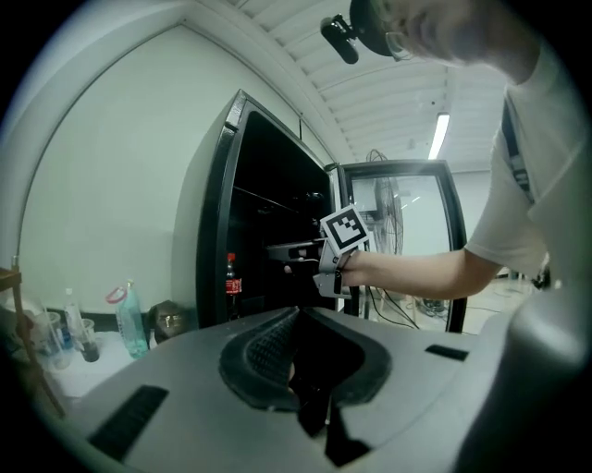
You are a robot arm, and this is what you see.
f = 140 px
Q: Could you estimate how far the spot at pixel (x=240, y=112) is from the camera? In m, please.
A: Roughly 0.178m.
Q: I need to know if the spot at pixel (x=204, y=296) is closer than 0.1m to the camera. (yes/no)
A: No.
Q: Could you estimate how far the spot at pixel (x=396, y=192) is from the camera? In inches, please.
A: Roughly 15.5in.
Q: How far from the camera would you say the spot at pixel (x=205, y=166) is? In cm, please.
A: Roughly 16.9cm.
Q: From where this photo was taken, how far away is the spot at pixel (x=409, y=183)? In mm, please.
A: Roughly 371mm.
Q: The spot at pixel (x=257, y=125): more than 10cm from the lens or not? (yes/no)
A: Yes.
